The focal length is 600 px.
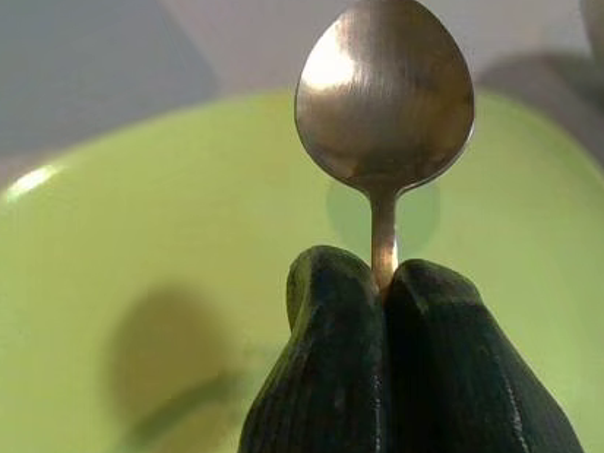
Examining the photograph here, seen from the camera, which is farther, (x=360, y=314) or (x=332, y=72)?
(x=332, y=72)

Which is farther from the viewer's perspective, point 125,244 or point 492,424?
point 125,244

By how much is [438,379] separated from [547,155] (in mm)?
183

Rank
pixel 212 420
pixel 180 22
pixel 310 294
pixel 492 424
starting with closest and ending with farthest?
1. pixel 492 424
2. pixel 310 294
3. pixel 212 420
4. pixel 180 22

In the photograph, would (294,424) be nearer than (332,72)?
Yes

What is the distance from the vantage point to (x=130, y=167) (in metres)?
0.200

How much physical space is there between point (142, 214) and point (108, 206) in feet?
0.034

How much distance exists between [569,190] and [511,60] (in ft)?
0.405

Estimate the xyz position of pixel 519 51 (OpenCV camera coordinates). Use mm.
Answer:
(119, -95, 317)

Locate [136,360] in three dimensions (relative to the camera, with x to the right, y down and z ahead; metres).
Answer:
(-0.043, 0.035, 0.157)

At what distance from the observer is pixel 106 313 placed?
0.543ft

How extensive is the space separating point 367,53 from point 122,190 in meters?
0.097

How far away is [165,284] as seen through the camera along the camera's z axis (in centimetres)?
17.4

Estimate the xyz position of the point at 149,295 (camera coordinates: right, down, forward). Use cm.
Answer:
(-4.3, 2.0, 17.1)

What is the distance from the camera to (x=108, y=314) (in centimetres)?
16.5

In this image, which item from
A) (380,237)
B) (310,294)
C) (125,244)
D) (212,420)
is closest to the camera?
(310,294)

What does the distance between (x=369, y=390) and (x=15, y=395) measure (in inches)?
4.61

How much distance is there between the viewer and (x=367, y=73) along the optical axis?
0.132 m

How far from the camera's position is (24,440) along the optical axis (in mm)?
143

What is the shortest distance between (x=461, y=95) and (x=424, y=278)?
0.188 ft

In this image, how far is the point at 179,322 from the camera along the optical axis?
0.545ft

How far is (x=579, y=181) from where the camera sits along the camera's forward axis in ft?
0.706

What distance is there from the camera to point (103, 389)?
15.1 cm
